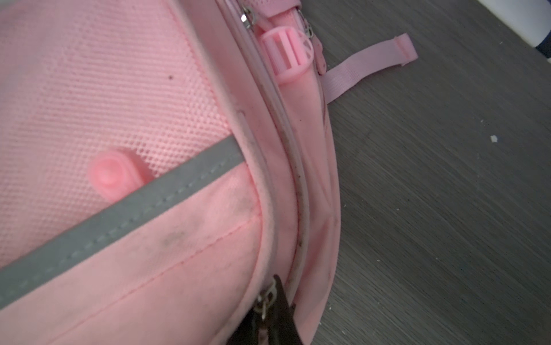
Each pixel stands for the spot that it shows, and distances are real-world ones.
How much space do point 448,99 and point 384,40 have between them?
8.4 centimetres

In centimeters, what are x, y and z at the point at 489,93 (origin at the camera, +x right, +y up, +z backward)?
(22.6, 7.6, -19.4)

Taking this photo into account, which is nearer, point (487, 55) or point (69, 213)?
point (69, 213)

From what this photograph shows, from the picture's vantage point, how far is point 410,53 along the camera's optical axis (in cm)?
19.0

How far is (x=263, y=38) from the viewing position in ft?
0.504

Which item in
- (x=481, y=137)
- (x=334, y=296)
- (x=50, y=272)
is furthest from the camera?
(x=481, y=137)

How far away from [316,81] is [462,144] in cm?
15.7

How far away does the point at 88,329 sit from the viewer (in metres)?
0.070

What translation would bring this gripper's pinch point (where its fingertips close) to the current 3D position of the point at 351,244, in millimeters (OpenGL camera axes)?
(78, -8, -76)

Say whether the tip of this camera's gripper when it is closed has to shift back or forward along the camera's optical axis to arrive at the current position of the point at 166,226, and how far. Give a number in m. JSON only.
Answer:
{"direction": "back", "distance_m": 0.022}

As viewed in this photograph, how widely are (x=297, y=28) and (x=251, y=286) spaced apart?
18.6cm

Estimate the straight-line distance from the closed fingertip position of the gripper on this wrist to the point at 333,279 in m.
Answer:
0.101

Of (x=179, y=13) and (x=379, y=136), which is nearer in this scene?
(x=179, y=13)

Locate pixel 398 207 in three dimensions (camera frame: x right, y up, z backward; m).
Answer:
(0.123, -0.029, -0.176)

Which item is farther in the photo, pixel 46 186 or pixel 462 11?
pixel 462 11

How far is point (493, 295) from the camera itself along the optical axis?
0.573 ft

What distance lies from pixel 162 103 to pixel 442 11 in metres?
0.289

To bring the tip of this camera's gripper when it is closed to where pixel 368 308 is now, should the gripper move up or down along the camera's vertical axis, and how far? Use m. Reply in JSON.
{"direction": "down", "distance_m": 0.059}

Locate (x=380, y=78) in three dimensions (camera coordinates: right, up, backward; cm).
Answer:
(11.2, 8.6, -18.7)

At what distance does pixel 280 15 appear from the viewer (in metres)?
0.167

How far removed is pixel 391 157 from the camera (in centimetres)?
18.0

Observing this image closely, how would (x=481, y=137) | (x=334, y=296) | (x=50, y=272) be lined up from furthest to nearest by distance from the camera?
1. (x=481, y=137)
2. (x=334, y=296)
3. (x=50, y=272)

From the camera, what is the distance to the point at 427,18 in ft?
0.650

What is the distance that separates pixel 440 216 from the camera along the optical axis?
0.178 m

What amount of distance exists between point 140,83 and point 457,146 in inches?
10.19

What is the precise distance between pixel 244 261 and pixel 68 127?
0.271 feet

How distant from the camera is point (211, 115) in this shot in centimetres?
6.9
